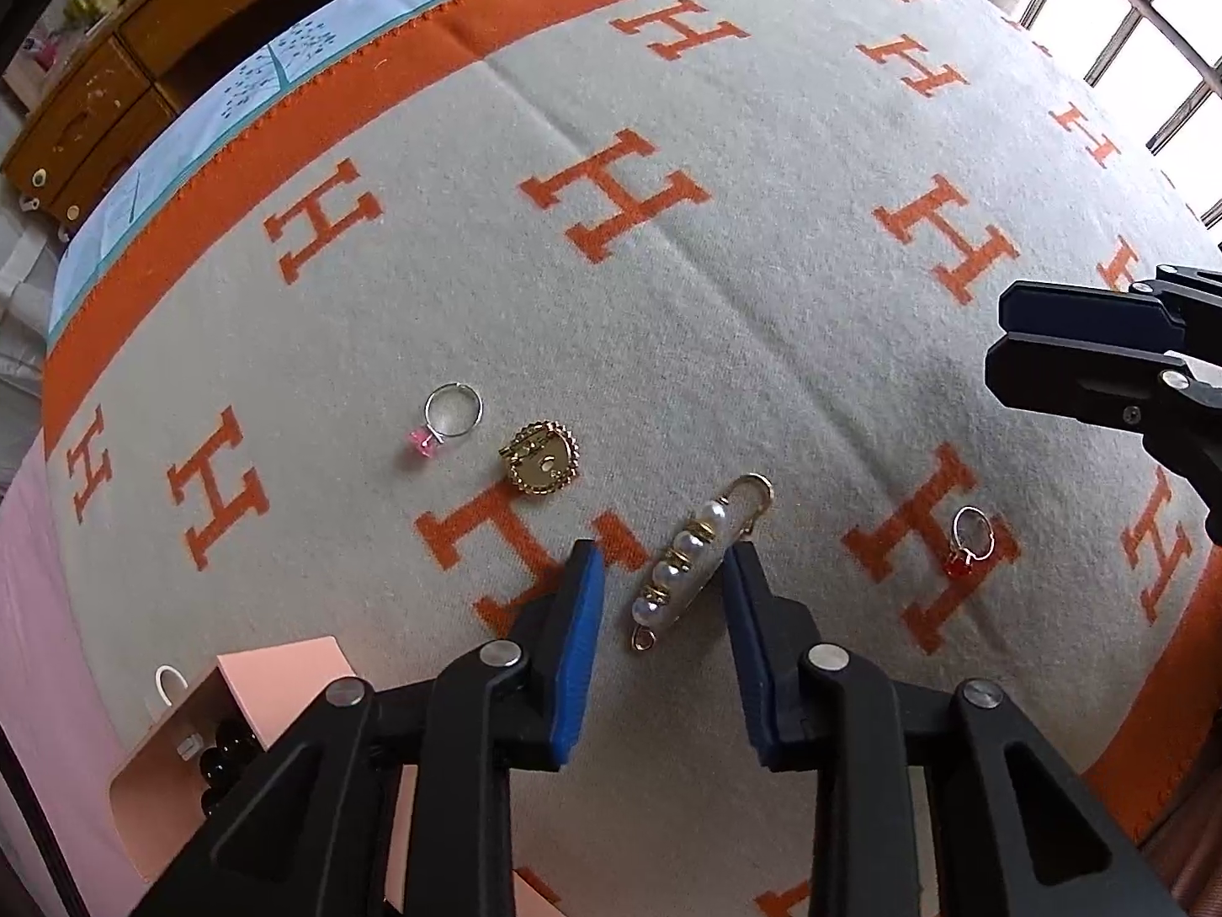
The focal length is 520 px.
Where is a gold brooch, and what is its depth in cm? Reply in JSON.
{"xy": [539, 456], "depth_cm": 13.0}
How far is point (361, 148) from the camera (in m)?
0.163
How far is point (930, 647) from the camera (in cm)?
12.2
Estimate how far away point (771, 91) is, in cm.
17.0
